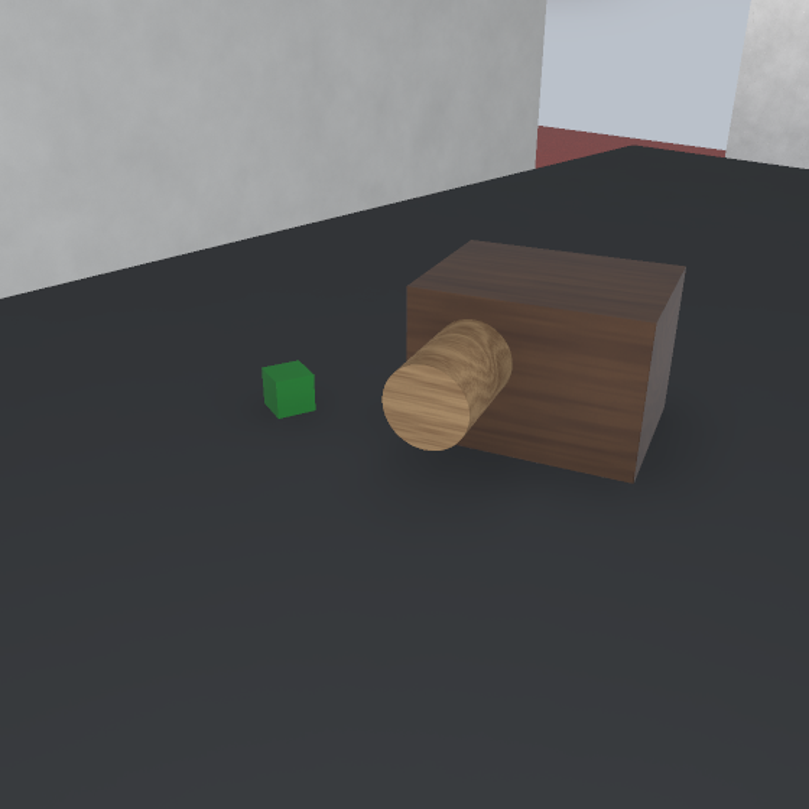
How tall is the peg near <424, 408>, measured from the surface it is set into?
50 millimeters
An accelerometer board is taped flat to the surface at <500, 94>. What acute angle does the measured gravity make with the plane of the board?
0°
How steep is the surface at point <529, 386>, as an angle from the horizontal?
90°
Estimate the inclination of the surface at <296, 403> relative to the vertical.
0°
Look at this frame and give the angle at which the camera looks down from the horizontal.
27°
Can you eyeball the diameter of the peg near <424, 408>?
35 millimeters
